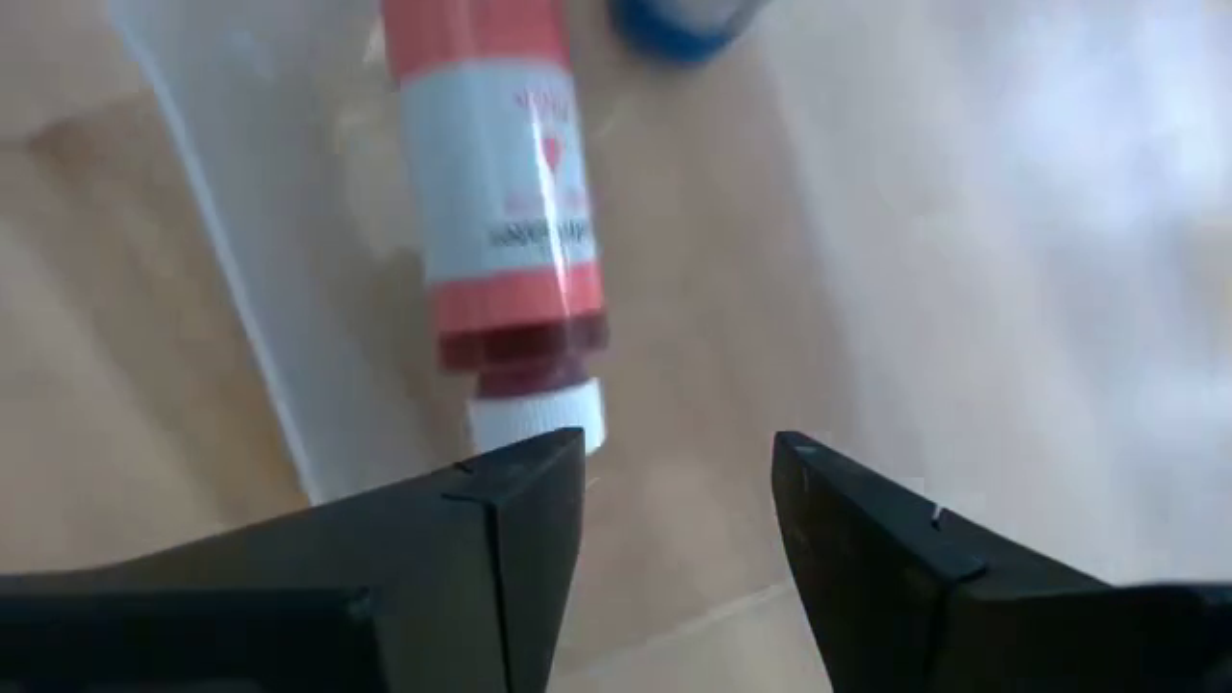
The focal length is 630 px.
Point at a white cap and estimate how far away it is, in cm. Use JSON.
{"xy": [511, 420], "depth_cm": 11.6}
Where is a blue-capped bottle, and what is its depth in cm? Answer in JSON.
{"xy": [678, 29], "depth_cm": 15.3}
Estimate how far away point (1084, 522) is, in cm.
20.3
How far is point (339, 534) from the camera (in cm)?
5.6
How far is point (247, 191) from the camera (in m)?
0.14
